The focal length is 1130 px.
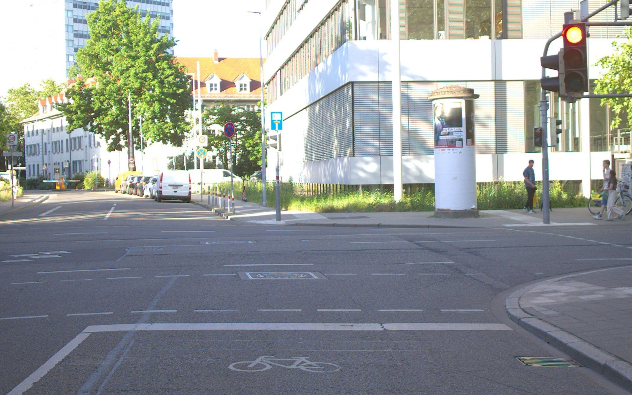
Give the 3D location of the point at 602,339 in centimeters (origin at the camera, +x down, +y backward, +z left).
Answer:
(134, -1037, -265)

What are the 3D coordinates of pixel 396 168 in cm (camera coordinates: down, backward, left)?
(-104, -4708, -344)

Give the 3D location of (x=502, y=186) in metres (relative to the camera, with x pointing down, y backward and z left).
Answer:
(-0.24, -40.65, -6.81)

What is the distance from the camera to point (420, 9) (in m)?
52.1

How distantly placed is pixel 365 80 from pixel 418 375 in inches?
1518

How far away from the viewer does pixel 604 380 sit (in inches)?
350

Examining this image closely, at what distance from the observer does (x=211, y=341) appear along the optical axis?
10387 millimetres

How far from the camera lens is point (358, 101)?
4818 cm

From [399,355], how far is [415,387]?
1.55 m

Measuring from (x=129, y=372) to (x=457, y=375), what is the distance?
256 centimetres

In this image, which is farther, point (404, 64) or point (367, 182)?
point (367, 182)

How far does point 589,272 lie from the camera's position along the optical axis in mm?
17457

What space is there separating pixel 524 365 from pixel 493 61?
128 ft

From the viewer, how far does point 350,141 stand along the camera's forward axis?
5064 centimetres

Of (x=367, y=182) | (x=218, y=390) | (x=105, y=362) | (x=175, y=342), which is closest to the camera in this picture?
(x=218, y=390)

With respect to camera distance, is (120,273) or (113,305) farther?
(120,273)

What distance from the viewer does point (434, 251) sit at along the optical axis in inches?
847

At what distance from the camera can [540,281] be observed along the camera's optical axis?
16294 millimetres

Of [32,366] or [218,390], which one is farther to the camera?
[32,366]

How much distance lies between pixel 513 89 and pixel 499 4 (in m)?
6.14

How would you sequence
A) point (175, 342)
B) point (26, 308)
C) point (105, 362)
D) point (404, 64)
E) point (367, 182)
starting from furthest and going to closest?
1. point (367, 182)
2. point (404, 64)
3. point (26, 308)
4. point (175, 342)
5. point (105, 362)

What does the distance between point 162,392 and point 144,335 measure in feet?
9.45

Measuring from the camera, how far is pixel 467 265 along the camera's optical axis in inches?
731
